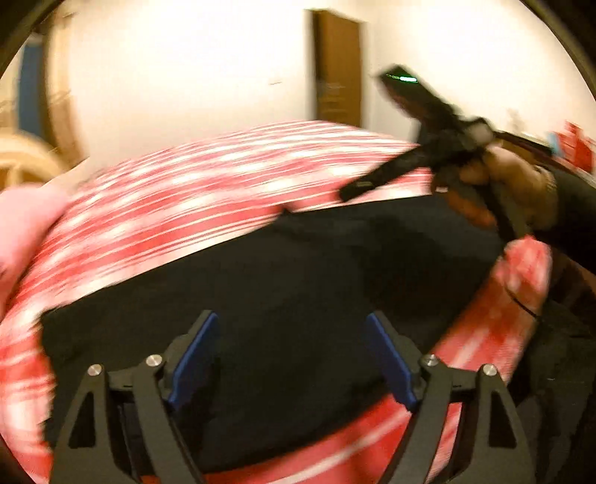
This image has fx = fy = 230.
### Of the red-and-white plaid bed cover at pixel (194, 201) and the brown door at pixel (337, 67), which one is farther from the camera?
brown door

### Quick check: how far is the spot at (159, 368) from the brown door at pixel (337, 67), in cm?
288.0

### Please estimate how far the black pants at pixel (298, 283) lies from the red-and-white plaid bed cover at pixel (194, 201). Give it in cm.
29.9

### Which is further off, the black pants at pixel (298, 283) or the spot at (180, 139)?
spot at (180, 139)

